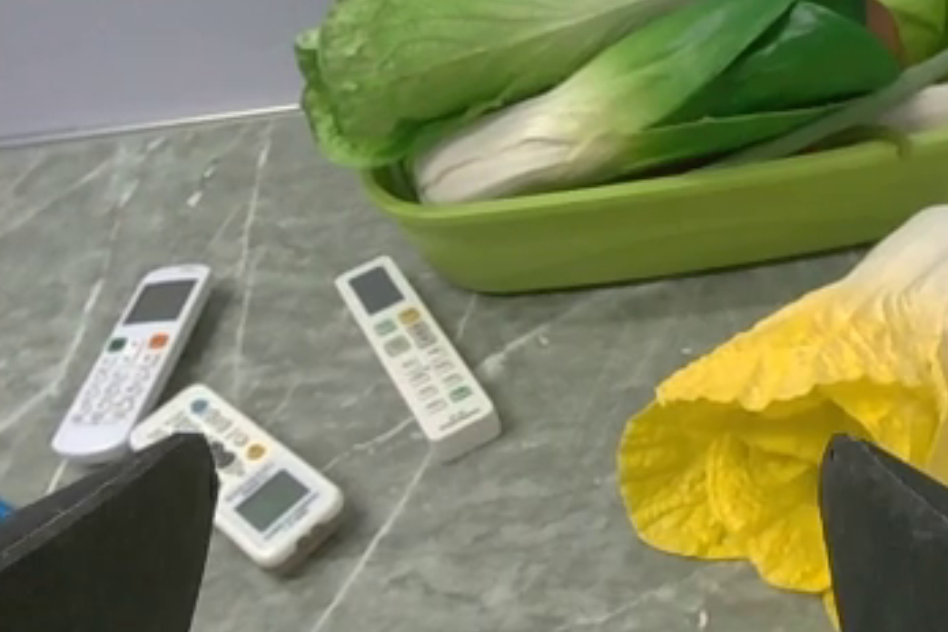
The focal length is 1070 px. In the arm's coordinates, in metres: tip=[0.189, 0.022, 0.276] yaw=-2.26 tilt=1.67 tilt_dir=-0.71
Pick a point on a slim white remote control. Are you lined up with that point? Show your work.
Slim white remote control: at (448, 399)
Going straight down, the gripper lands: below the picture
Gap right in the picture: about -0.102 m
Gap up in the picture: about 0.257 m
Picture right, in the arm's axes = (cos(yaw), sin(yaw)) = (cos(-2.26), sin(-2.26)) = (-0.636, -0.772)
Picture up, in the arm's axes = (-sin(yaw), cos(yaw)) = (0.772, -0.636)
Move = gap right * picture right + gap up * picture up = -0.102 * (-0.636, -0.772) + 0.257 * (0.772, -0.636) = (0.263, -0.085) m
New position = tip + move = (0.189, 0.022) + (0.263, -0.085) = (0.452, -0.063) m
Distance to move = sqrt(0.263^2 + (-0.085)^2) = 0.276 m
Lined up (within 0.02 m)? 0.276 >= 0.02, so no
